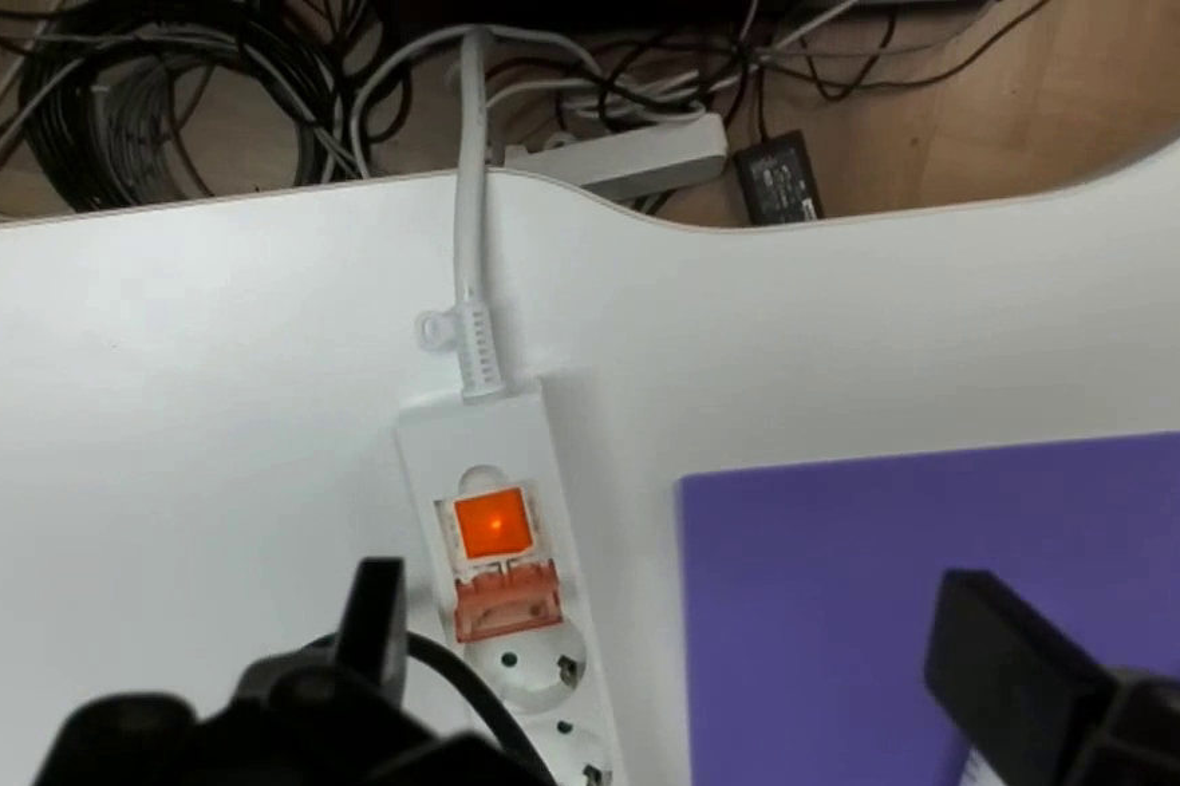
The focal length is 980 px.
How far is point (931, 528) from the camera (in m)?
0.348
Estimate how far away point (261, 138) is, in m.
1.093
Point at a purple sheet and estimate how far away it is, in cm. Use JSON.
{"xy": [1160, 537], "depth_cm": 34.7}
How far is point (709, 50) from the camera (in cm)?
100.3
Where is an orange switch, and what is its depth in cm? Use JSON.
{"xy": [493, 524], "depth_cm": 31.3}
